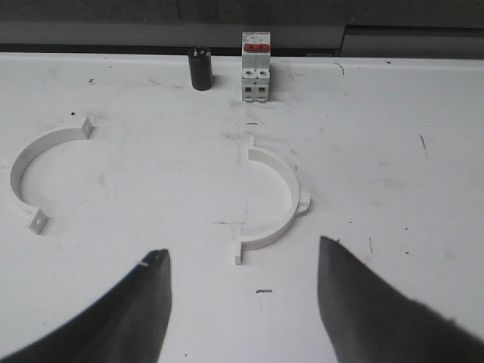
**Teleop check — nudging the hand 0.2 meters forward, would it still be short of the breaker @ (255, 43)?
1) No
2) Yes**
2) Yes

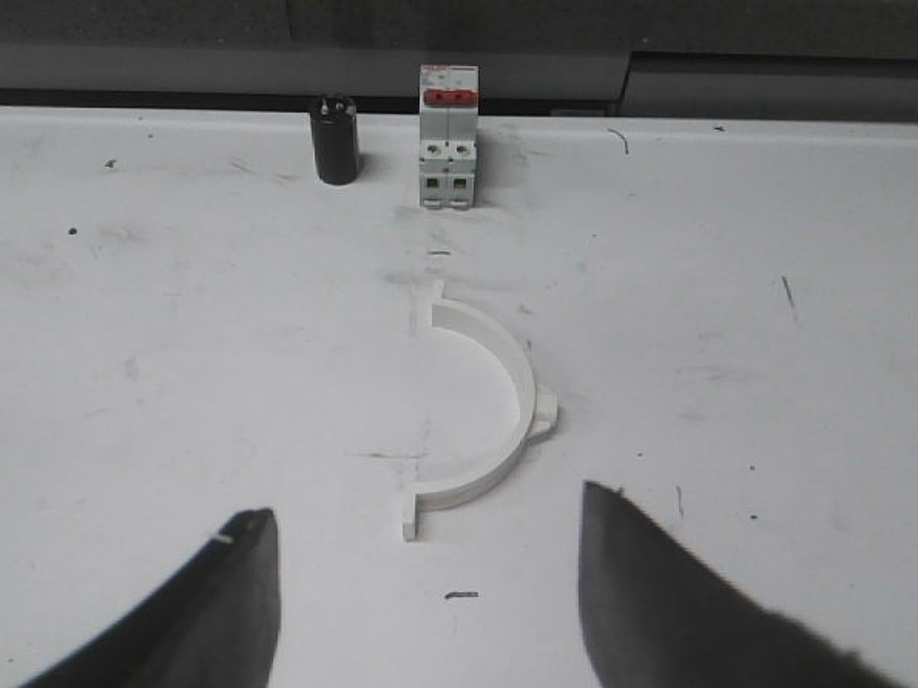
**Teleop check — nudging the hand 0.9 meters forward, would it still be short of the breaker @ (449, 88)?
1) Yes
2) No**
2) No

